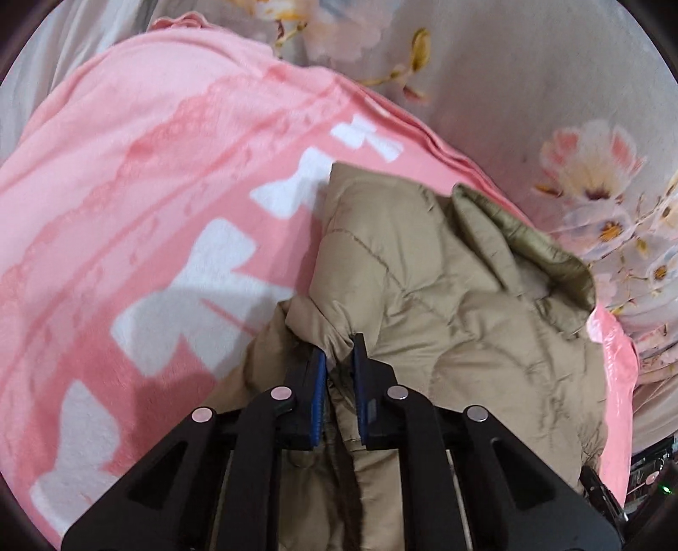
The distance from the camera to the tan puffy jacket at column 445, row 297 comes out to 17.4cm.
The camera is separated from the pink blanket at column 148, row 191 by 16.9cm.
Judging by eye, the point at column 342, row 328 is 12.0cm from the camera.
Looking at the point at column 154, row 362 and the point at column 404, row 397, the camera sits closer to the point at column 404, row 397.
